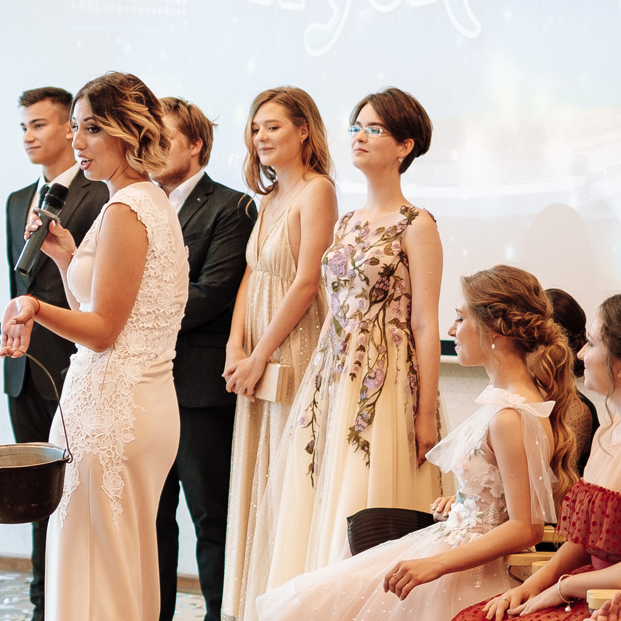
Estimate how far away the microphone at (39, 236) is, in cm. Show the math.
Edge pixels: (61, 183), (21, 275)
Actual size parallel to the image plane ≈ 23.8 cm
Size in the image = √((61 − 21)² + (275 − 183)²) = 100 px
Focal length ≈ 2370 px
Distance from the camera = focal length × actual size / size in the image = 2370 × 23.8 / 100 = 564.1 cm
